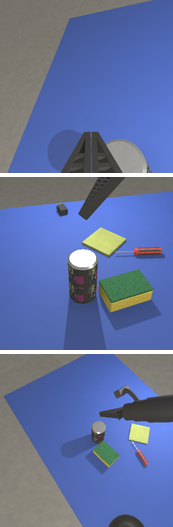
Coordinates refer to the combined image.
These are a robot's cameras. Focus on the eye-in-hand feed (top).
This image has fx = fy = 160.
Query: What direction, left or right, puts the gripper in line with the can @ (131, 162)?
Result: In the photo, the can @ (131, 162) is found to the right of the gripper.
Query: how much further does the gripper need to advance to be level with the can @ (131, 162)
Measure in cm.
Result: The fingertips would draw level with the can @ (131, 162) after a forward move of 6.4 cm.
